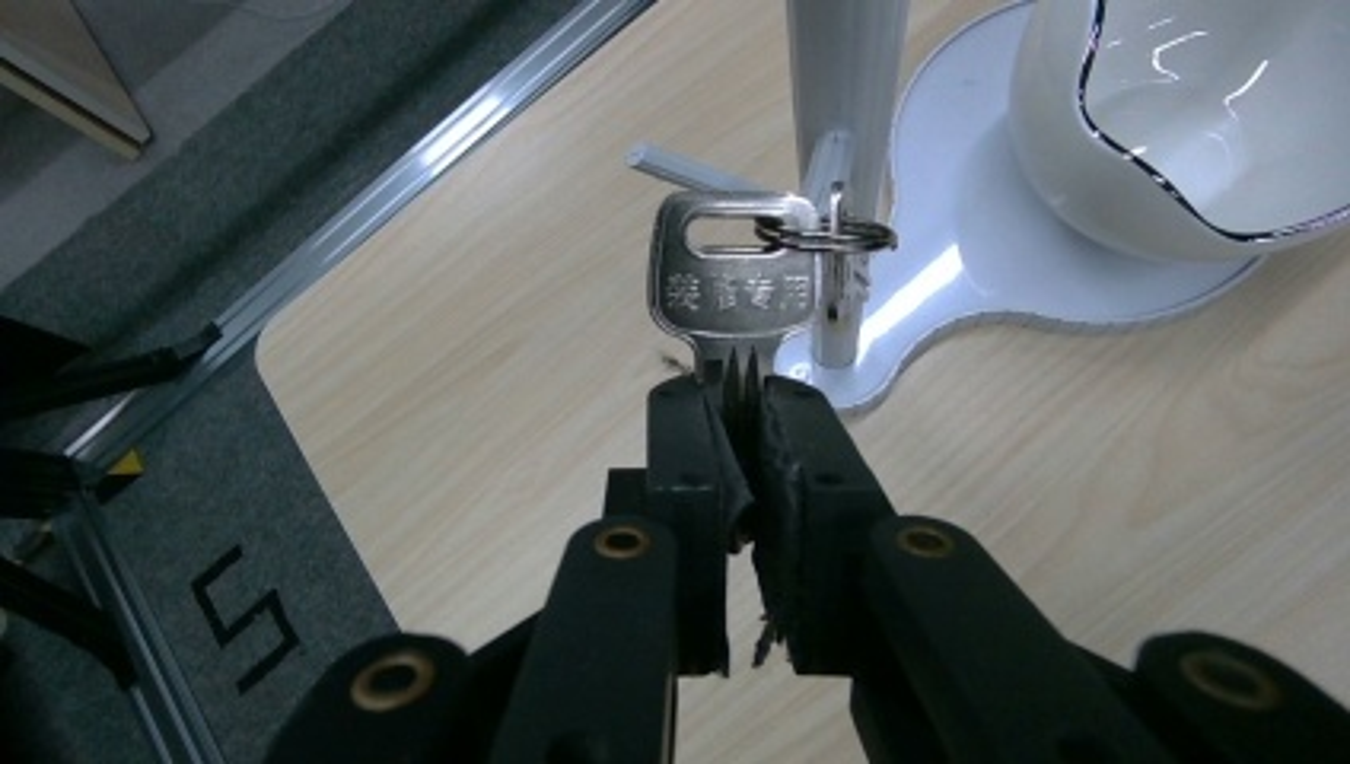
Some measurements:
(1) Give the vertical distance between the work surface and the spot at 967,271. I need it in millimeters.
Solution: approximately 17 mm
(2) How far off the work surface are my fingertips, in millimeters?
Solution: approximately 210 mm
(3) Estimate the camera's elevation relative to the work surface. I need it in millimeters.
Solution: approximately 321 mm
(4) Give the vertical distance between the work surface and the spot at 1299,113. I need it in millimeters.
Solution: approximately 44 mm
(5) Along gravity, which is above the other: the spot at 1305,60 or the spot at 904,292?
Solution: the spot at 1305,60
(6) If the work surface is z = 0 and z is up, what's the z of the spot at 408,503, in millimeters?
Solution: approximately 0 mm
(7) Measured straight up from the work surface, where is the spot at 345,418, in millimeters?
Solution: approximately 0 mm
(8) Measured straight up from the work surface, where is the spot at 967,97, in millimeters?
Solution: approximately 20 mm
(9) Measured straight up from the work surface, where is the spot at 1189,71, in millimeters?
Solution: approximately 37 mm
